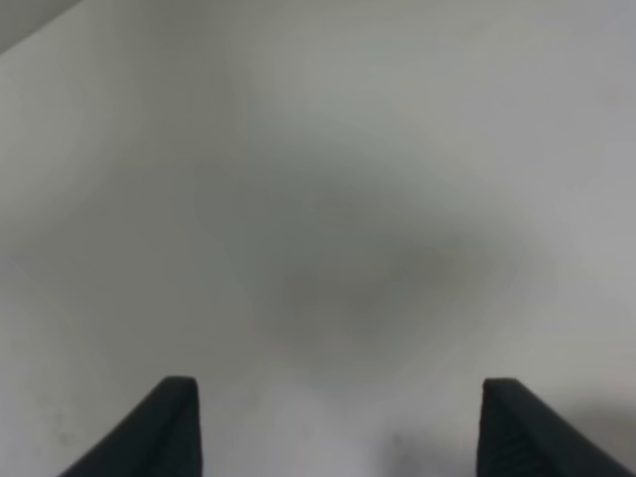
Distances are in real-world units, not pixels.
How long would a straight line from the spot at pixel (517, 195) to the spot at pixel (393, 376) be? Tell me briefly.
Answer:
Roughly 6.6cm.
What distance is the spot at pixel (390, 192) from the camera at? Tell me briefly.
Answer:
It's roughly 20.6cm from the lens.
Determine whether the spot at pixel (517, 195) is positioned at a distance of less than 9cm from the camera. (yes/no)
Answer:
no
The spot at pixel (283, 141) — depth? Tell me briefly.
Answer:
I'd say 21.0cm.
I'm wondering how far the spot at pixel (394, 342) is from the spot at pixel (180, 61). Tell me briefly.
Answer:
About 11.1cm apart.
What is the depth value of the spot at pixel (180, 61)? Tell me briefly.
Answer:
Roughly 21.6cm.
